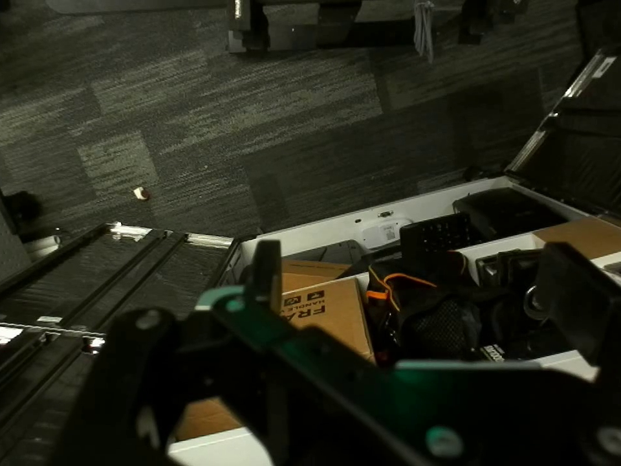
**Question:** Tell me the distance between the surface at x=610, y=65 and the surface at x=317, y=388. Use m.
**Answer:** Just about 1.398 m.

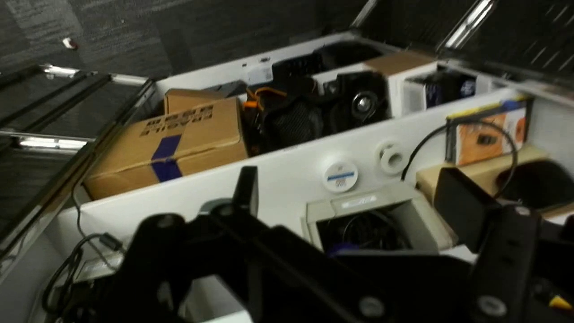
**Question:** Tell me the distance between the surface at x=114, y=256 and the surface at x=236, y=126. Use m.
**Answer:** Just about 0.347 m.

